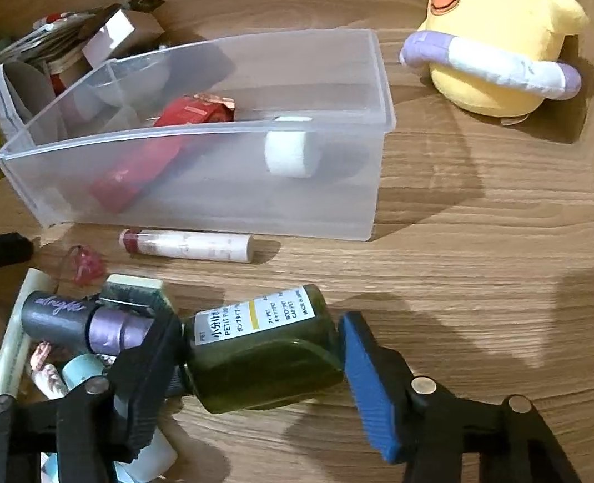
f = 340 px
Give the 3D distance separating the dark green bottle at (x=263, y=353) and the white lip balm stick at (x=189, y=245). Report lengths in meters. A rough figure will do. about 0.10 m
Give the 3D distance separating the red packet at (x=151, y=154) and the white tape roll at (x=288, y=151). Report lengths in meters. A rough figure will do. about 0.07 m
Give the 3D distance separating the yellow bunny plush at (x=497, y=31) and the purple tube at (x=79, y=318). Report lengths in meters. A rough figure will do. about 0.31 m
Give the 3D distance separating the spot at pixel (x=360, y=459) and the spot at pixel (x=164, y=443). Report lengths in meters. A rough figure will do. about 0.08 m
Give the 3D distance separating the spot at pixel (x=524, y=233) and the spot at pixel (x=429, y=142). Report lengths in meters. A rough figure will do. about 0.10 m
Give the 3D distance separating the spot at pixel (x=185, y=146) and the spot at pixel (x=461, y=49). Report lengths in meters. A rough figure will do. about 0.19 m
